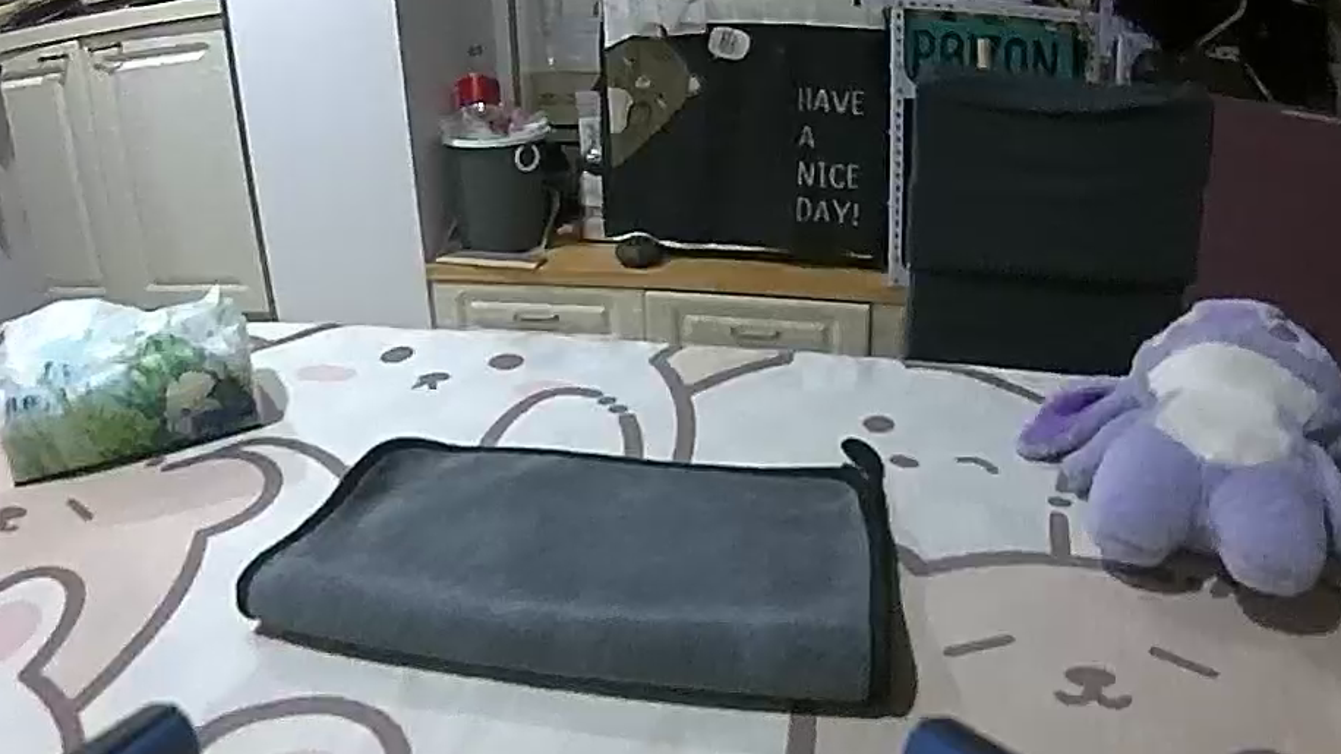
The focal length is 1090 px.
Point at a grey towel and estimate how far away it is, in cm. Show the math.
Position in the image: (517, 564)
Opposite edges: (248, 569), (893, 575)
Size in the image = √((893 − 248)² + (575 − 569)²) = 645 px
Real size ≈ 30.7 cm
Distance from the camera = focal length × real size / size in the image = 1090 × 30.7 / 645 = 51.9 cm
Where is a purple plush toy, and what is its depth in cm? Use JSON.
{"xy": [1231, 445], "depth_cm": 47.1}
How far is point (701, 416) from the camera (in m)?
0.674
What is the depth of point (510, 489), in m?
0.596
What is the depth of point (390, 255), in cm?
246.5
